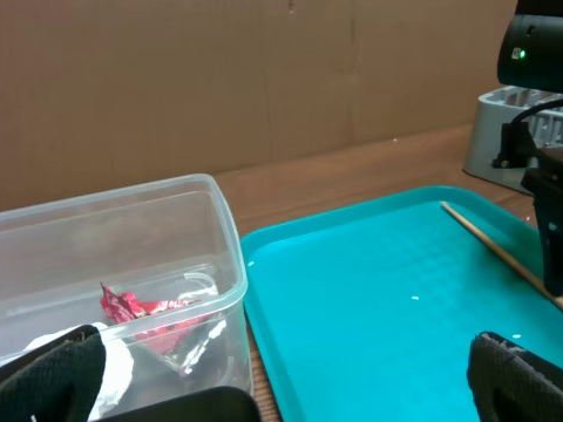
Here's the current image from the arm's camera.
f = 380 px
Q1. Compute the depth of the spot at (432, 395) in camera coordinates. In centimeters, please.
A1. ~25.7 centimeters

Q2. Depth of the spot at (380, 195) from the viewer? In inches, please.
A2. ~20.1 inches

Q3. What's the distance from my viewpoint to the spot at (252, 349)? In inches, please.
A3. ~12.2 inches

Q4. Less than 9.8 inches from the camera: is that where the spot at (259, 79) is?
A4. No

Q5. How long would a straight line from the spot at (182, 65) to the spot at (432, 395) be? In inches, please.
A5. ~19.3 inches

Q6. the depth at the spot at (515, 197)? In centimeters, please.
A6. ~47.6 centimeters

